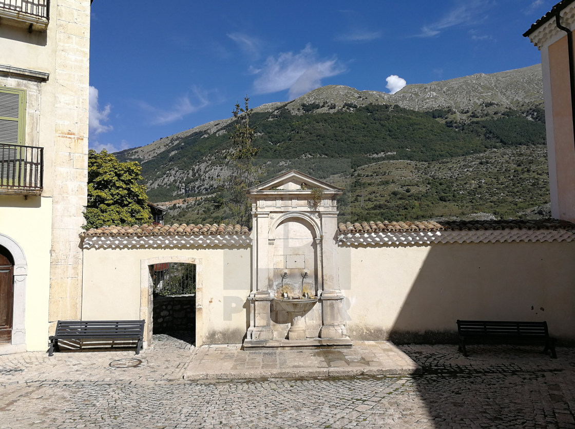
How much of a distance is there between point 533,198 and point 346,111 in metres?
29.6

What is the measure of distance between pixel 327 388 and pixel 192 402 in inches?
91.1

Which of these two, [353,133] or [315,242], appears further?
[353,133]

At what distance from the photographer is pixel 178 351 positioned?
29.3 feet

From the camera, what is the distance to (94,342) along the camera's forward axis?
911cm

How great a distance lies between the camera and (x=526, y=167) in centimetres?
2873

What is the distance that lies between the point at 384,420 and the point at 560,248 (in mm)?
6943

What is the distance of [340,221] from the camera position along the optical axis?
1090cm

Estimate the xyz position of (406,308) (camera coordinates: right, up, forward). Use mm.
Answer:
(2987, -2368, 9383)

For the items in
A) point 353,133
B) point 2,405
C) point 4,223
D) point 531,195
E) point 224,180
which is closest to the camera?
point 2,405

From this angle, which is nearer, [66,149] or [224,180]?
[66,149]

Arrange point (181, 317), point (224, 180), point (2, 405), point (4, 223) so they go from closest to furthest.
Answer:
1. point (2, 405)
2. point (4, 223)
3. point (181, 317)
4. point (224, 180)

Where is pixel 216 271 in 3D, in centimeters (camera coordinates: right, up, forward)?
(-175, -142, 928)

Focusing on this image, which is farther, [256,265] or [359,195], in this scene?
[359,195]

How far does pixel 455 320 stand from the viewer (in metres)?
9.32

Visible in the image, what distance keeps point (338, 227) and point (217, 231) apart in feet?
9.97

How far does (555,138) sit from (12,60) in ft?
45.8

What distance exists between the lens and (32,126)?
9102mm

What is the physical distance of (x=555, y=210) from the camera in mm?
10164

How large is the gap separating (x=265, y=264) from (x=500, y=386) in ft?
17.5

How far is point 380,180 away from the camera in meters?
30.9

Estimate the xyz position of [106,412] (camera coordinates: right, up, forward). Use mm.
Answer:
(-2748, -2996, 5652)

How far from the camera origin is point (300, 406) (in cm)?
586
